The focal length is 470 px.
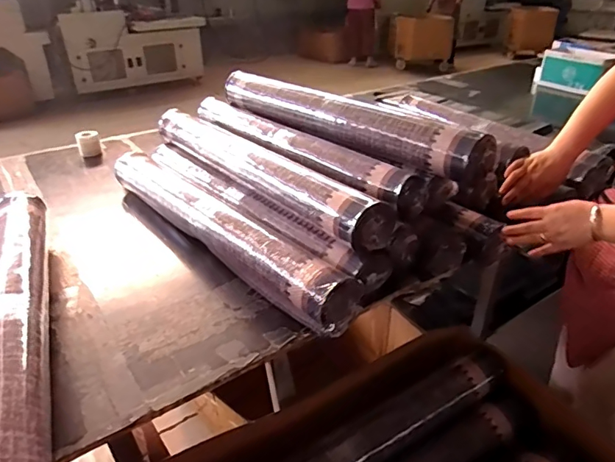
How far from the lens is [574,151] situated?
0.984m

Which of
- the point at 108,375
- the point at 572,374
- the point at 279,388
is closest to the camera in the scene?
the point at 108,375

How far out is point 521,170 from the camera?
101.6cm

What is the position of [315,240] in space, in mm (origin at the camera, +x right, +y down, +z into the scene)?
(16, 17, 885)

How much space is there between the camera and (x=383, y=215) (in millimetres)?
793

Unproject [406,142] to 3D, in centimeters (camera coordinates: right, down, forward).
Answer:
(19.6, -17.5, 92.8)

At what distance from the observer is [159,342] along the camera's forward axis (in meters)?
0.763

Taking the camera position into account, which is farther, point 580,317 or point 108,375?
point 580,317

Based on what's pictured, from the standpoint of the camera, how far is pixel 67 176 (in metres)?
1.311

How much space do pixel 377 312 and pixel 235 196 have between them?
0.666 m

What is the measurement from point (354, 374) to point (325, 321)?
0.258m

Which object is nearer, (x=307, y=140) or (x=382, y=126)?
(x=382, y=126)

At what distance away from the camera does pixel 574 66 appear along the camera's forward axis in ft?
6.872

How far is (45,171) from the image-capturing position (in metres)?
1.340

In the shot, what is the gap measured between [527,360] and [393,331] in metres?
0.896

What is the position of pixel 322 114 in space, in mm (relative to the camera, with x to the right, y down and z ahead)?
(34, -265, 1065)

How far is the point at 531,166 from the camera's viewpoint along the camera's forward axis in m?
1.007

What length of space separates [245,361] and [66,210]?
2.343 ft

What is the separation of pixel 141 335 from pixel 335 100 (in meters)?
0.644

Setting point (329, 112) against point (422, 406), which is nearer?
point (422, 406)

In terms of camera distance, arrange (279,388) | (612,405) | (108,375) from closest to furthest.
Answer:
(108,375), (279,388), (612,405)

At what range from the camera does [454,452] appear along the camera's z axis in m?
0.856

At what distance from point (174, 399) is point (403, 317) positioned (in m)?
0.914
